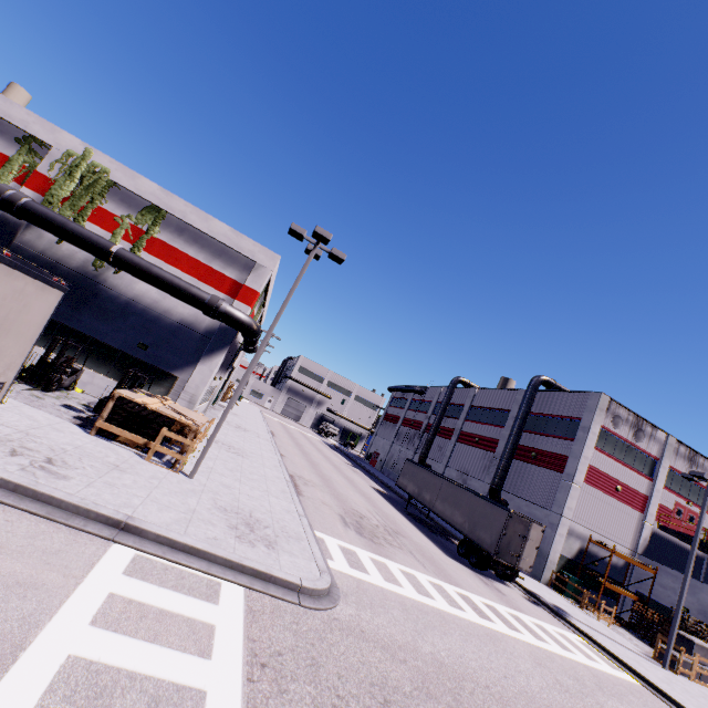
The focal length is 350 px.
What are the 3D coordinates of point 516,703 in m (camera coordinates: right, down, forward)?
(3.90, 8.40, 8.52)

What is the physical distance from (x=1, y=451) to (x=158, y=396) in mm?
6680

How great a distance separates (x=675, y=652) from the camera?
1850cm

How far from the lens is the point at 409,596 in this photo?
468 inches

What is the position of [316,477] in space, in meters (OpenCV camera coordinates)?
(-2.69, 8.96, 25.70)

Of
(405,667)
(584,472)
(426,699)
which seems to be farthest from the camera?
(584,472)

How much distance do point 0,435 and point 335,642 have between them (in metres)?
9.42

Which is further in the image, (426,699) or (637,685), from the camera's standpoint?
(637,685)

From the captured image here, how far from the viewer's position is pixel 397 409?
61281 mm

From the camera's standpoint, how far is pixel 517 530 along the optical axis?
20.2m

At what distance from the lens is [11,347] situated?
6508mm

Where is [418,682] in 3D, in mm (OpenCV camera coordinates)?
(1373, 6960, 7512)

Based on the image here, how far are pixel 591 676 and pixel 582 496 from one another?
662 inches

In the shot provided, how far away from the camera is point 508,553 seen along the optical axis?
19922 mm

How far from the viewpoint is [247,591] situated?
7781 mm

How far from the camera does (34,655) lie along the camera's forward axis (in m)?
4.35

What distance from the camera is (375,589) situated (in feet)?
36.7

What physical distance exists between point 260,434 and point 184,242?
1839 cm

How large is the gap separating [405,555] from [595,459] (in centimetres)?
1977

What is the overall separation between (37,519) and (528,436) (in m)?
34.3

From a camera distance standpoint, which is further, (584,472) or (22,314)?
(584,472)

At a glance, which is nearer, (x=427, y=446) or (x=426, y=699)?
(x=426, y=699)

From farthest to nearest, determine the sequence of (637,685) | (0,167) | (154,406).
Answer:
(0,167) → (637,685) → (154,406)
